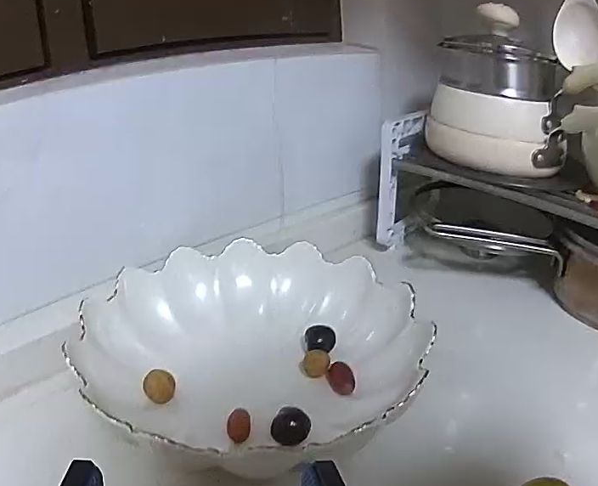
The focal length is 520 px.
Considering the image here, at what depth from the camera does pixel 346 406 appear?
0.389 meters

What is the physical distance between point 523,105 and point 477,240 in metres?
0.157

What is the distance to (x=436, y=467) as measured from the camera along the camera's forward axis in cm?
34.6

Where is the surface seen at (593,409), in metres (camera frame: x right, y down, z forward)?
(0.272, 0.131, 0.400)

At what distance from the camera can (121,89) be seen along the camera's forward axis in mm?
422

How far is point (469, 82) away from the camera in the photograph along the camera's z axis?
0.540m

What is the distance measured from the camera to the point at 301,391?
0.408 metres

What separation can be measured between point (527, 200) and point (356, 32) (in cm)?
32.1

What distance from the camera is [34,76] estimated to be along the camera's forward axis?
42.2 cm

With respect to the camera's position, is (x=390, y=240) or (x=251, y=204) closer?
(x=251, y=204)

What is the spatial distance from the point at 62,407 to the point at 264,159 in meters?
0.327

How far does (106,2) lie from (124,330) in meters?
0.319

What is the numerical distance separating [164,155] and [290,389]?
0.241 m

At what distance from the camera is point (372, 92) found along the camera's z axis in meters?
0.659

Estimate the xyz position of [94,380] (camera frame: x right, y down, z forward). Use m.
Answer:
(-0.149, 0.099, 0.352)

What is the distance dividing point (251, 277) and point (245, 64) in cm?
21.6

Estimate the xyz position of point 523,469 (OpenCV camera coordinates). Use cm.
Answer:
(17.7, 15.8, 34.2)

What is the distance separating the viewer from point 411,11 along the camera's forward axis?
2.194 ft

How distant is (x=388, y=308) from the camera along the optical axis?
17.43 inches

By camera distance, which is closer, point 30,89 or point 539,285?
point 30,89

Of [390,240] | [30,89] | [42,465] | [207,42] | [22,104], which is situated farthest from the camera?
[390,240]

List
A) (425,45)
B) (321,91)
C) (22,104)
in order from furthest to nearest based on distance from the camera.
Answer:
(425,45) > (321,91) > (22,104)

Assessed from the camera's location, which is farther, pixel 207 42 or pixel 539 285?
pixel 539 285
